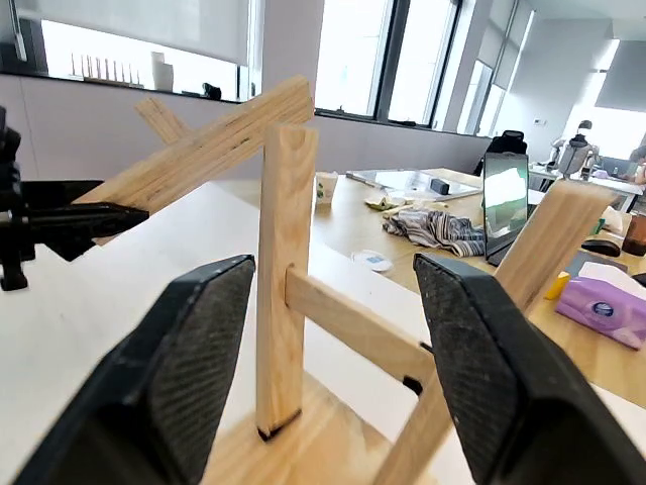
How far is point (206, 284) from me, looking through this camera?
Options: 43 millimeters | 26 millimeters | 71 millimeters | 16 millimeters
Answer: 71 millimeters
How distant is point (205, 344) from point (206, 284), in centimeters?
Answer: 1.3 centimeters
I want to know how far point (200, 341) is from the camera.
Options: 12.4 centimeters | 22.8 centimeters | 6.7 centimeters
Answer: 6.7 centimeters
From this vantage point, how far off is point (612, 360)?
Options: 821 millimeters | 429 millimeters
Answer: 429 millimeters
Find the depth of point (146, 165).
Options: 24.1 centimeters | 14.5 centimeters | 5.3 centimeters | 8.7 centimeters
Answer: 24.1 centimeters
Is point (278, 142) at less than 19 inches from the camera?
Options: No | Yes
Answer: Yes
